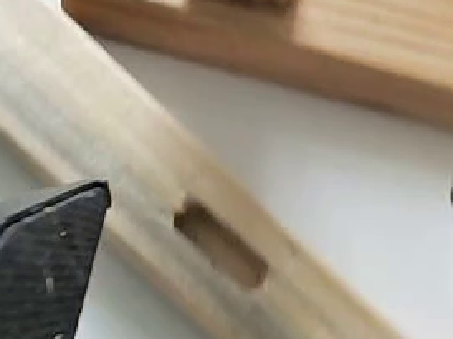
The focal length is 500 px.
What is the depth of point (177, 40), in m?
0.155
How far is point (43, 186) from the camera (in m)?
0.135
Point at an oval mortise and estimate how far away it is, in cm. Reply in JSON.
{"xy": [210, 237], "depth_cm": 13.5}
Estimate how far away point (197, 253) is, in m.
0.131
